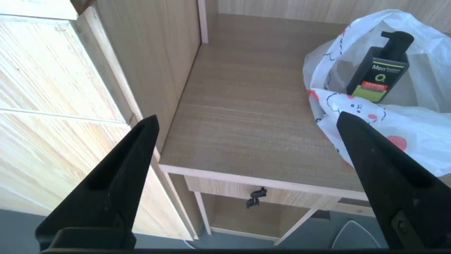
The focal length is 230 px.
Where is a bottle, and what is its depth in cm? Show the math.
Pixel: (381, 67)
Opposite edges: (365, 55), (399, 78)
Size in pixels = sqrt((399 - 365)^2 + (78 - 55)^2) = 41 px
Actual size: about 7.0 cm
Distance = focal length * actual size / size in pixels = 230 * 7.0 / 41 = 39.3 cm
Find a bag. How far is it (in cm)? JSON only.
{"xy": [423, 134], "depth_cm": 30.7}
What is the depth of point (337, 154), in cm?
39.0
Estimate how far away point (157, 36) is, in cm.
31.3
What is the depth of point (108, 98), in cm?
25.1
